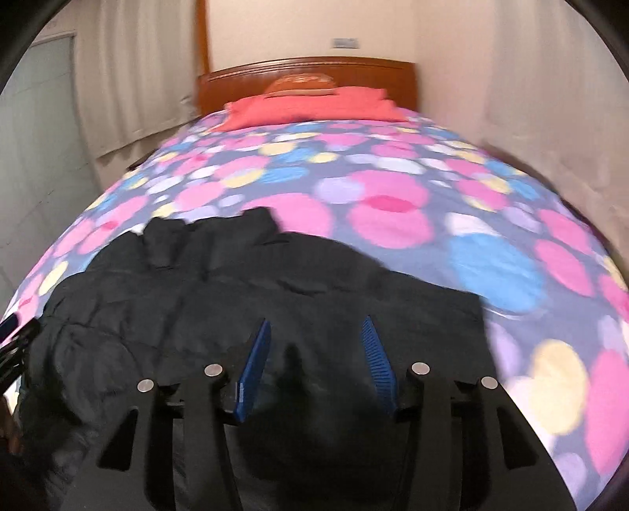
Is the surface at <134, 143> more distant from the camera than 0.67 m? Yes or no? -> Yes
